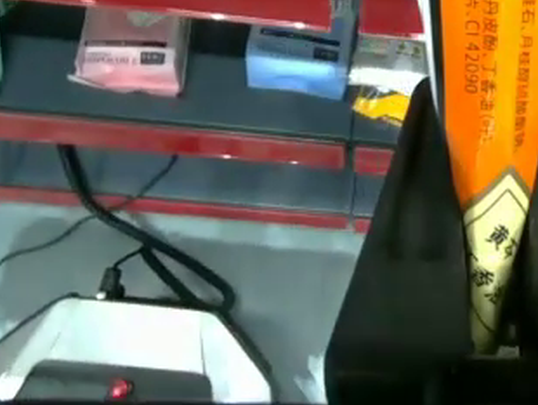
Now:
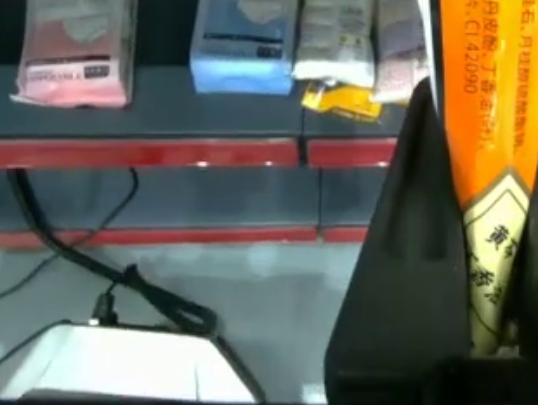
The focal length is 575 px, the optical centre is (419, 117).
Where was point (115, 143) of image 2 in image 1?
[165, 130]
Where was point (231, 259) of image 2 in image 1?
[260, 238]
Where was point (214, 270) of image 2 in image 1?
[243, 246]
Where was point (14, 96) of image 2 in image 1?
[71, 76]
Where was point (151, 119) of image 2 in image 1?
[201, 110]
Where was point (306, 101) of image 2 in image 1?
[357, 106]
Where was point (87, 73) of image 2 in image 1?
[143, 59]
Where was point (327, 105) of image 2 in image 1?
[377, 112]
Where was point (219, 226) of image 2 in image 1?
[252, 206]
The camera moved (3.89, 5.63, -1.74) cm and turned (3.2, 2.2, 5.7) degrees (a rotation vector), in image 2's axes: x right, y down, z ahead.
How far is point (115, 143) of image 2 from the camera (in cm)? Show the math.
Same point in image 1: (165, 130)
Lens distortion: small
Without the rotation = (165, 130) rotated by (-3.2, -2.2, -5.7) degrees = (141, 190)
Parallax in y = 190 − 143 = 47 px
Pixels from centre = 190 − 117 = 73 px
Depth = (focal length × move down − pixels from centre × move ahead) ÷ parallax = (575 × 5.63 − 73 × (-1.74)) ÷ 47 = (3237.25 − (-127.02)) ÷ 47 = 3364.27 ÷ 47 = 71.6 cm
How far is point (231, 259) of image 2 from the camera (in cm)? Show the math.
Same point in image 1: (260, 238)
Lens distortion: small
Without the rotation = (260, 238) rotated by (-3.2, -2.2, -5.7) degrees = (248, 290)
Parallax in y = 290 − 259 = 31 px
Pixels from centre = 290 − 117 = 173 px
Depth = (focal length × move down − pixels from centre × move ahead) ÷ parallax = (575 × 5.63 − 173 × (-1.74)) ÷ 31 = (3237.25 − (-301.02)) ÷ 31 = 3538.27 ÷ 31 = 114.1 cm
